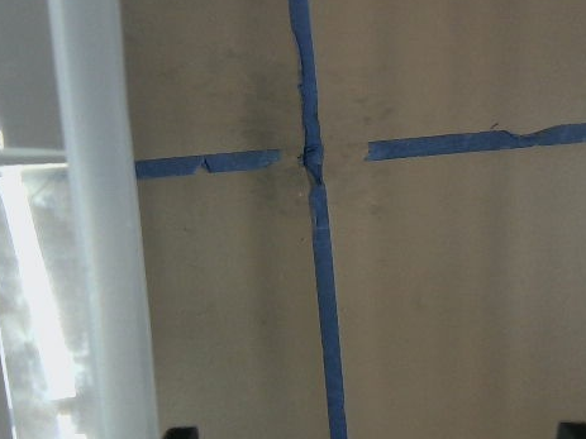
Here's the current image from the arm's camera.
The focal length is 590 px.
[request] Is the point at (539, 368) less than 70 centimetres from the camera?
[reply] Yes.
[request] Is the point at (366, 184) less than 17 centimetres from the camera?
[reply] No.
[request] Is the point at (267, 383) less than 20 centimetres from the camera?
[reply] No.
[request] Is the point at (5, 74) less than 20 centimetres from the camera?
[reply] No.
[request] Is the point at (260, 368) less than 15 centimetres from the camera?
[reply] No.
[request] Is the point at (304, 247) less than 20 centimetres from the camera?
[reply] No.
